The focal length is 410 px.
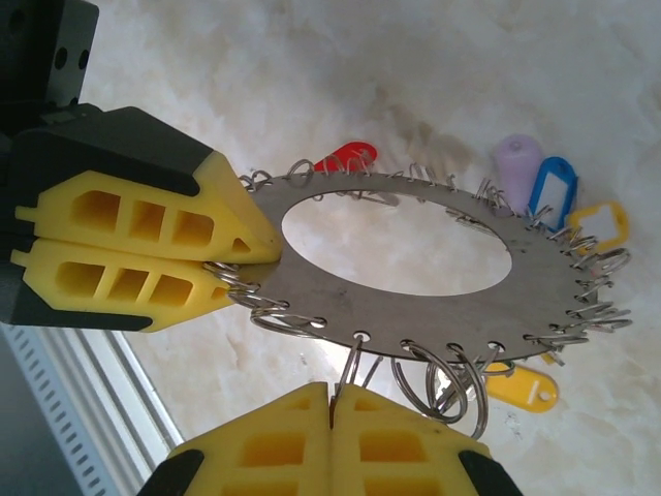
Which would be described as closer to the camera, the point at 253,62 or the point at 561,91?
the point at 561,91

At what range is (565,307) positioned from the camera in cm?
13.6

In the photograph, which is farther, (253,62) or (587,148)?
(253,62)

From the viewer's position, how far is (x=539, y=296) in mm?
141

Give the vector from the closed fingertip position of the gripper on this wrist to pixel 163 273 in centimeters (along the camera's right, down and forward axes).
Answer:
(-4.8, -2.9, 2.1)

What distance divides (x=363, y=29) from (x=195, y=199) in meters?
0.201

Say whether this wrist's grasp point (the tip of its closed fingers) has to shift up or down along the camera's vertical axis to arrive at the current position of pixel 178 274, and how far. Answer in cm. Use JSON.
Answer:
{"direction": "up", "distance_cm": 2.9}

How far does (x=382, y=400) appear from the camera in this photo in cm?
8.1

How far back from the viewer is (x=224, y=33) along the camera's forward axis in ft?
0.947

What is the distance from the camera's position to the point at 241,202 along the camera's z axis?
121 millimetres

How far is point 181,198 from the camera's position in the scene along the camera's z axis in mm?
105

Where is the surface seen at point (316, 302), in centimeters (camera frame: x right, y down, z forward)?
(-0.4, 1.4, 11.4)

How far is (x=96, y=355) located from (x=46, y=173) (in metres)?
0.310

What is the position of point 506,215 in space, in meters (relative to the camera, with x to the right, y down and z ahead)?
(0.093, -0.019, 0.214)

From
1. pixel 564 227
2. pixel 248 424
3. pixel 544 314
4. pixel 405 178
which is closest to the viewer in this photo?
pixel 248 424

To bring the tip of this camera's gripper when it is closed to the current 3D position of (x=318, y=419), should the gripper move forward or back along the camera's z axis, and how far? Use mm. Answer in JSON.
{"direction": "back", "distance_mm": 20}

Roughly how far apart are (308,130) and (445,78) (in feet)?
0.297

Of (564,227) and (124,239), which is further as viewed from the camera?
(564,227)

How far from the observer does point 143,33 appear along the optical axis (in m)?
0.315

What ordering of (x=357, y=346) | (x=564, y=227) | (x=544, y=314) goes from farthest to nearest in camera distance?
(x=564, y=227)
(x=544, y=314)
(x=357, y=346)

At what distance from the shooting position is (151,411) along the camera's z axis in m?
0.326

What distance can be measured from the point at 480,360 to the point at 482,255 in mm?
140

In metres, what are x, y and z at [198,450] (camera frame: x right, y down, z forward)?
(-0.021, 0.032, 0.065)

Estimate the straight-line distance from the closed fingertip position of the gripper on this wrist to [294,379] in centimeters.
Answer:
19.4

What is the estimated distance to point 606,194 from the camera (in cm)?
21.0

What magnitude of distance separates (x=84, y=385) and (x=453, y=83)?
0.378 m

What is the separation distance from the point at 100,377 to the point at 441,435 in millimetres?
360
